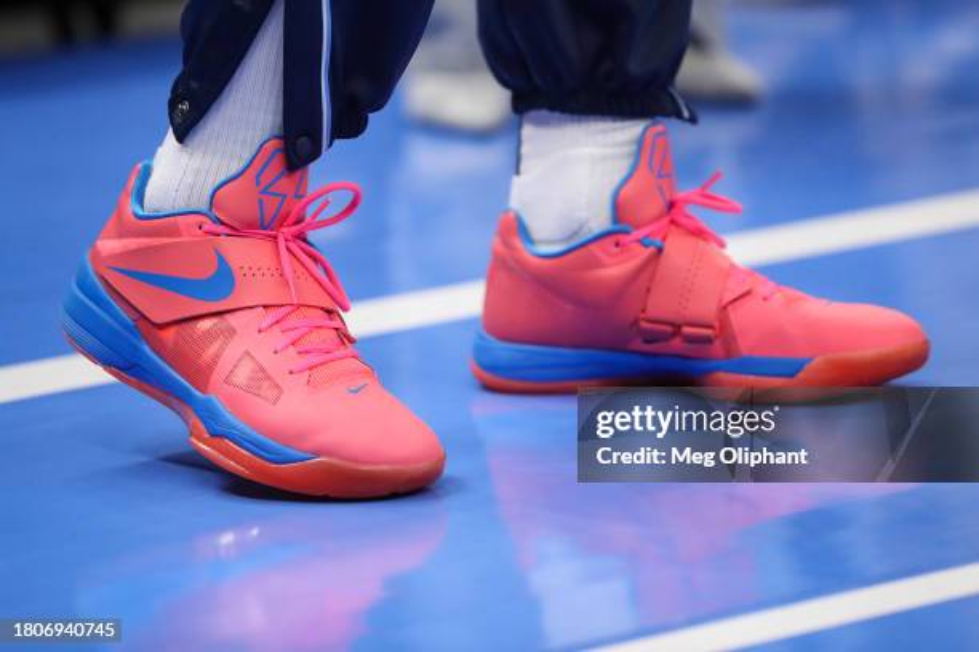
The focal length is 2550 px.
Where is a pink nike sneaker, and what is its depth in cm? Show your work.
Position in the image: (671, 307)
Edge pixels: (488, 285), (927, 339)
Span in the image = sqrt((927 - 488)^2 + (339 - 285)^2) = 442 px
Real span: about 30.5 cm
Distance = focal length * real span / span in the image = 2550 * 30.5 / 442 = 176.0 cm
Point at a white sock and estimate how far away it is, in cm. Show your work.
Position in the image: (570, 173)
Edge pixels: (533, 240), (602, 119)
Span in the image = sqrt((602 - 533)^2 + (240 - 119)^2) = 139 px
Real span: about 9.7 cm
Distance = focal length * real span / span in the image = 2550 * 9.7 / 139 = 177.9 cm
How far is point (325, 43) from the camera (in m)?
1.561
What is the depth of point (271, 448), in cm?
157.0
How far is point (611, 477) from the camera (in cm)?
159.7
